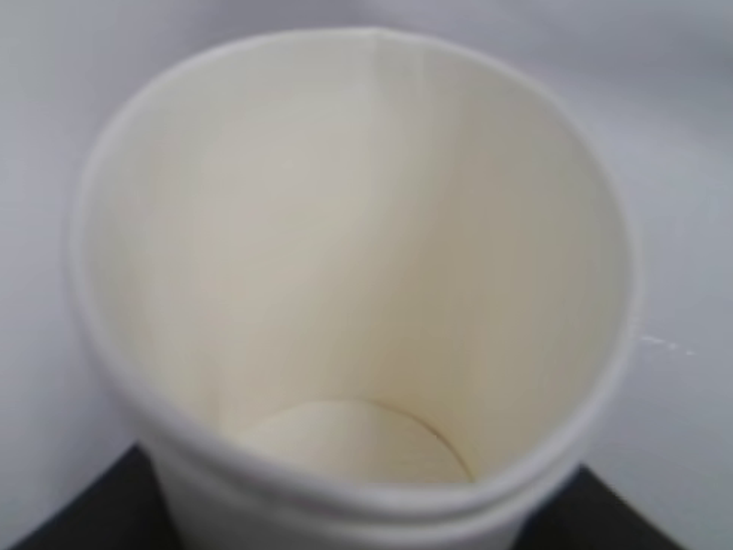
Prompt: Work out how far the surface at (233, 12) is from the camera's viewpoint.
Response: 330 mm

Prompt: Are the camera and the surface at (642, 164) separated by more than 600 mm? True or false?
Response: false

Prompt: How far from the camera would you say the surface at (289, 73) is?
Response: 97 mm

